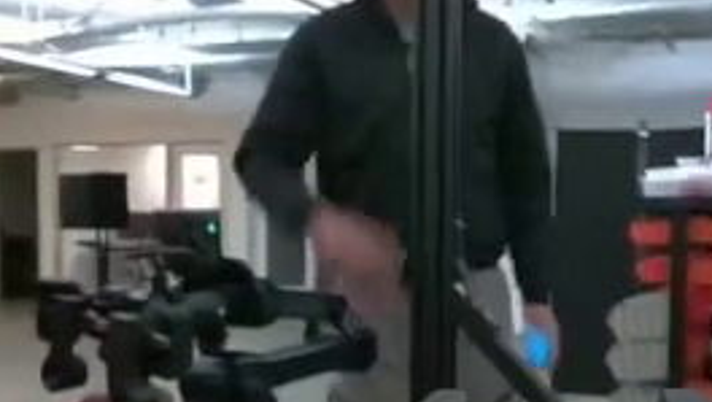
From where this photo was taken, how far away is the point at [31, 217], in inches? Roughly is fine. The point at [31, 217] sits about 221 inches away.
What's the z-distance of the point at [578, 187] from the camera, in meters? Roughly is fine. Somewhere near 4.80 meters.
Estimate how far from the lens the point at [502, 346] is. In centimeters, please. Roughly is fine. Close to 77 centimeters.
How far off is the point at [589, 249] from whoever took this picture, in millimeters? Estimated at 4710 millimeters.
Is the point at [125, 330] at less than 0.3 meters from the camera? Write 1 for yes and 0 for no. 0
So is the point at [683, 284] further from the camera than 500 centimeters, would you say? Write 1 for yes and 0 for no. 0
